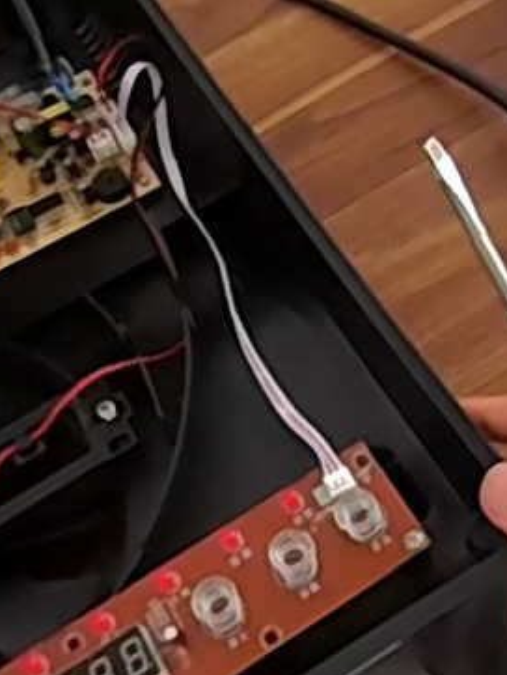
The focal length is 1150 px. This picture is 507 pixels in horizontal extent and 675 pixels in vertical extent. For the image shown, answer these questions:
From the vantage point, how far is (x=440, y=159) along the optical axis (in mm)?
305

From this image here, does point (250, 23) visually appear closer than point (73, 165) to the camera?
No

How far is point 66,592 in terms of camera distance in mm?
384

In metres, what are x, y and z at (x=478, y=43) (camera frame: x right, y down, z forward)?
(0.101, -0.131, 0.499)

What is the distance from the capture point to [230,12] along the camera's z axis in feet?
1.691

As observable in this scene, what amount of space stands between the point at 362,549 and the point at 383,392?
6.2 cm

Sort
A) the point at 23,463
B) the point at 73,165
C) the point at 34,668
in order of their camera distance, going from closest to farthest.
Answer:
the point at 34,668 < the point at 23,463 < the point at 73,165

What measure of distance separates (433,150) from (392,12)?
0.742 feet

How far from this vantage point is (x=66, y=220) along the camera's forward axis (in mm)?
455

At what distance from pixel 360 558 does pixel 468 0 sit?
276 mm

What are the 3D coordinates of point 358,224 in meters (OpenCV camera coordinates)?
(0.043, -0.046, 0.462)

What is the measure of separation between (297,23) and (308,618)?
27.4 cm

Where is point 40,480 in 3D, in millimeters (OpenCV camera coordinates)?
(-69, 46, 388)

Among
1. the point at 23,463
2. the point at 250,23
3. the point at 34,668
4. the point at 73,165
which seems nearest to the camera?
the point at 34,668

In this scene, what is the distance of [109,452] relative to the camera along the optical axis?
1.272 ft

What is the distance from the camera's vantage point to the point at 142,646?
0.347 m

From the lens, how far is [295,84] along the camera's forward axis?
494mm

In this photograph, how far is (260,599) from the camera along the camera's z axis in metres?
0.352

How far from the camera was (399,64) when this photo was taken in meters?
0.488

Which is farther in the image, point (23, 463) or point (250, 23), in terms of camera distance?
point (250, 23)

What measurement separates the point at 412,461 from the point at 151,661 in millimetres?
104

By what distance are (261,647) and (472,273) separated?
169 mm
